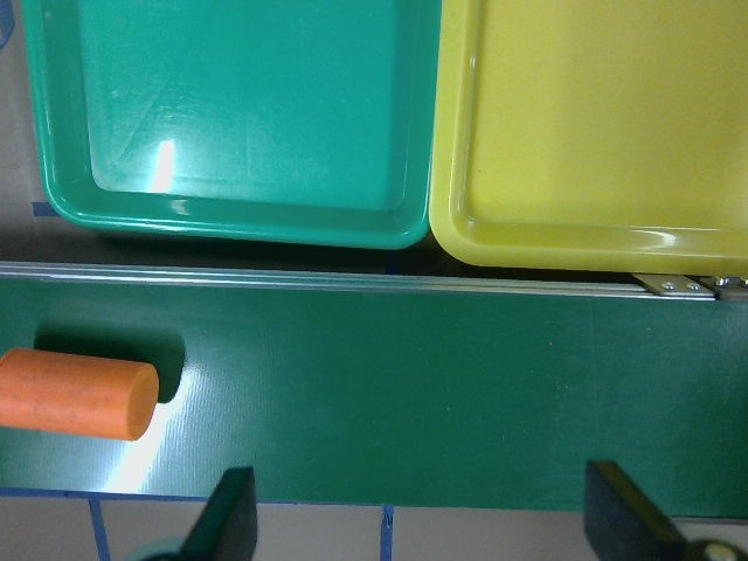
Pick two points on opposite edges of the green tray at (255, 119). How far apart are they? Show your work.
True span ≈ 24.4 cm
Edges: (36, 123), (431, 123)
Span in the image = 431 − 36 = 395 px
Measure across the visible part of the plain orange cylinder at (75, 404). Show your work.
True span ≈ 4.3 cm
Edges: (72, 432), (81, 356)
Span in the image = √((81 − 72)² + (432 − 356)²) = 77 px
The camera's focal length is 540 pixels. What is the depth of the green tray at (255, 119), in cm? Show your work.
Depth = focal length × true span ÷ span in the image = 540 × 24.4 ÷ 395 = 33.4 cm
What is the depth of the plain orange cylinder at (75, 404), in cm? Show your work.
Depth = focal length × true span ÷ span in the image = 540 × 4.3 ÷ 77 = 30.2 cm
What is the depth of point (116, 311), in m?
0.32
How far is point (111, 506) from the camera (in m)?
0.45
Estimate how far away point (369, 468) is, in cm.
34.6
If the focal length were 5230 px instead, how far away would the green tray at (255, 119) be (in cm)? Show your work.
Depth = focal length × true span ÷ span in the image = 5230 × 24.4 ÷ 395 = 323.1 cm
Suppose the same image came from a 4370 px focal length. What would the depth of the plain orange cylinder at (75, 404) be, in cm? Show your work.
Depth = focal length × true span ÷ span in the image = 4370 × 4.3 ÷ 77 = 244.0 cm
